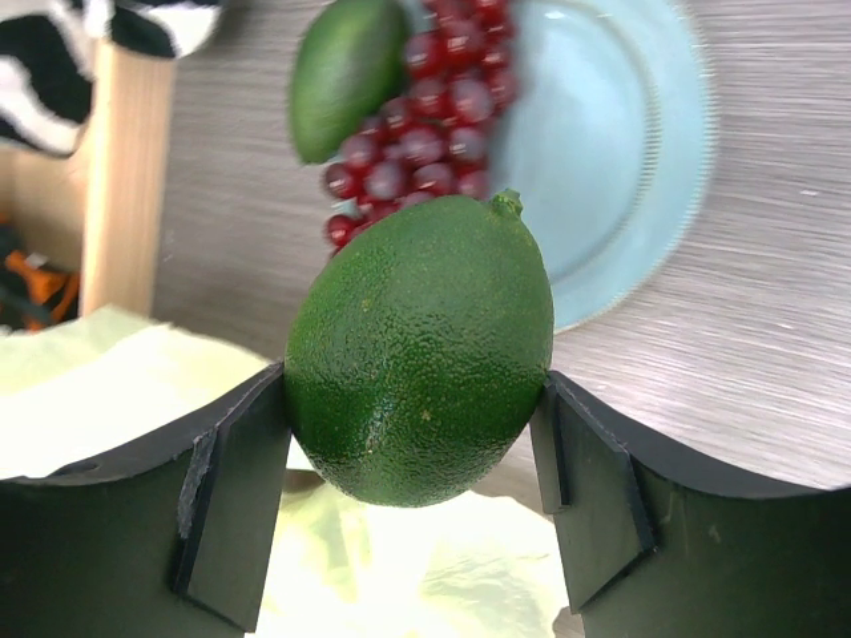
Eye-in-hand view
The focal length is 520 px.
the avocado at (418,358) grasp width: 6.5 centimetres.
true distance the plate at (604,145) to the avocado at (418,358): 21.6 centimetres.
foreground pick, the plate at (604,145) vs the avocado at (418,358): The avocado.
